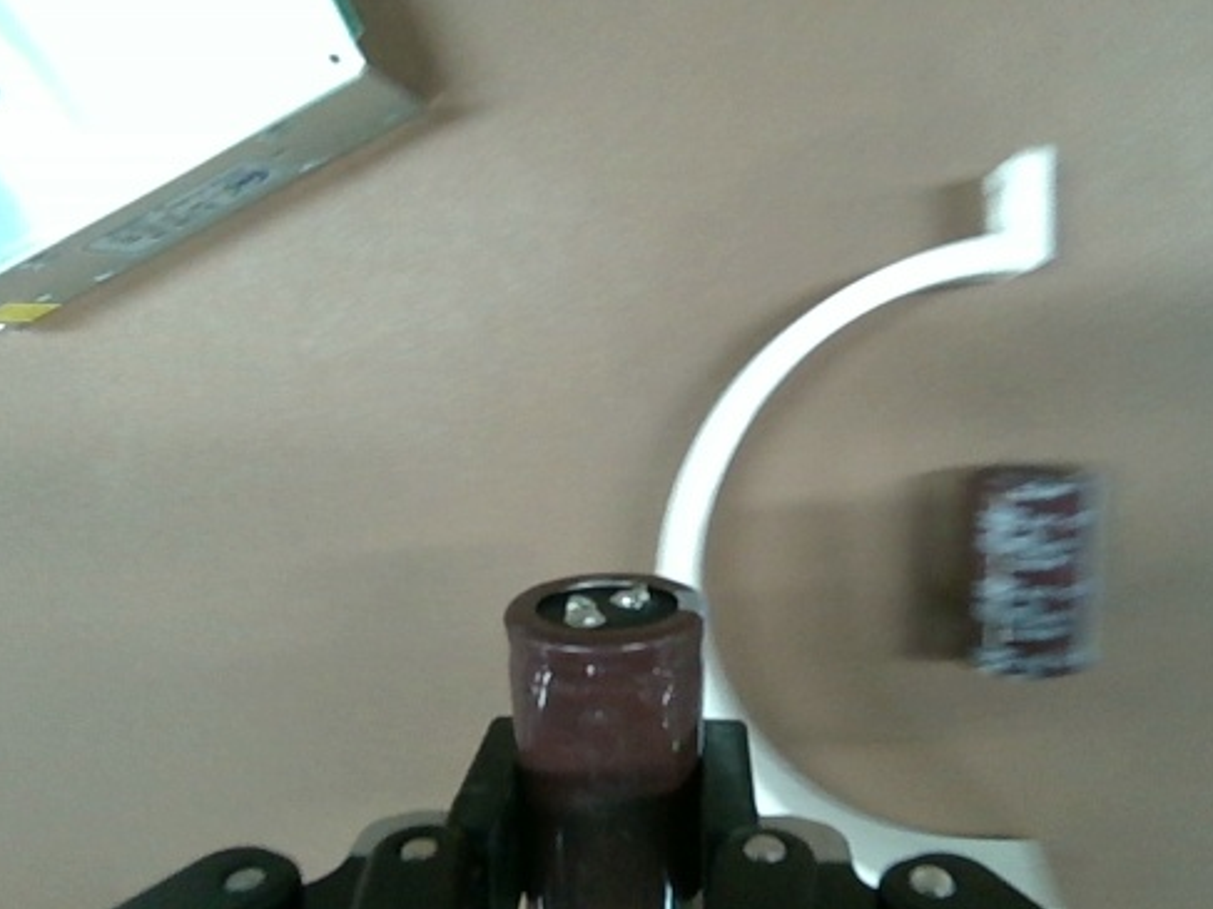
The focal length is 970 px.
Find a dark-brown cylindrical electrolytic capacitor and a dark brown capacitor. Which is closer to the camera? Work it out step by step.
Dark-brown cylindrical electrolytic capacitor: at (604, 643), depth ≈ 13.0 cm
Dark brown capacitor: at (1029, 514), depth ≈ 21.6 cm
Compare the depths: 13.0 < 21.6
Closer to the camera: dark-brown cylindrical electrolytic capacitor
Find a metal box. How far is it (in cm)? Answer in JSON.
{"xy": [115, 53], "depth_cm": 20.7}
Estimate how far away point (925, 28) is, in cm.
22.9
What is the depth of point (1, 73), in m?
0.210
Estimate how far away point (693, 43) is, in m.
0.234
